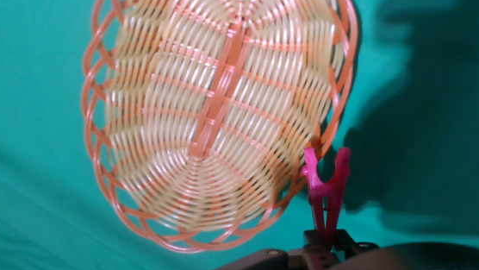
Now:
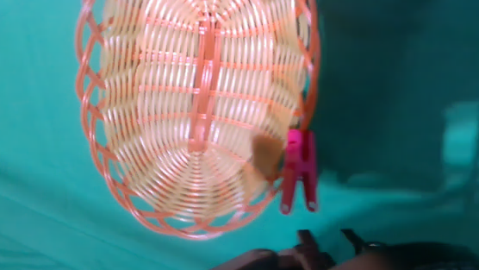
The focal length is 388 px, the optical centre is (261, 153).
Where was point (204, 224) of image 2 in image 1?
[187, 236]
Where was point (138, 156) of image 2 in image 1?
[134, 147]
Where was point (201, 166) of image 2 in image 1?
[198, 173]
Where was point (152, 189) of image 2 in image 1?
[141, 185]
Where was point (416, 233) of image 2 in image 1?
out of view
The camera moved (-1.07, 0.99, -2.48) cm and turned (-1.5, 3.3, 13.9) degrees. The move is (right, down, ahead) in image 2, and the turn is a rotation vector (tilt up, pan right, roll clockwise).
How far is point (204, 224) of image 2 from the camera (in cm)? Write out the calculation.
In image 1: (187, 236)
Lens distortion: small
With the camera's turn undone = (187, 236) rotated by (1.5, -3.3, -13.9) degrees = (185, 244)
Shift in y = 244 - 224 = 20 px
Pixels from centre = 244 - 153 = 91 px
Depth = (focal length * move down - pixels from centre * move ahead) / shift = (388 * 0.99 - 91 * (-2.48)) / 20 = (384.12 - (-225.68)) / 20 = 609.8 / 20 = 30.5 cm
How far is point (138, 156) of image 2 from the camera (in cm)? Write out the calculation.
In image 1: (134, 147)
Lens distortion: small
With the camera's turn undone = (134, 147) rotated by (1.5, -3.3, -13.9) degrees = (110, 171)
Shift in x = 110 - 138 = -28 px
Pixels from centre = 110 - 261 = -151 px
Depth = (focal length * move right - pixels from centre * move ahead) / shift = (388 * (-1.07) - (-151) * (-2.48)) / (-28) = (-415.16 - 374.48) / (-28) = -789.64 / (-28) = 28.2 cm
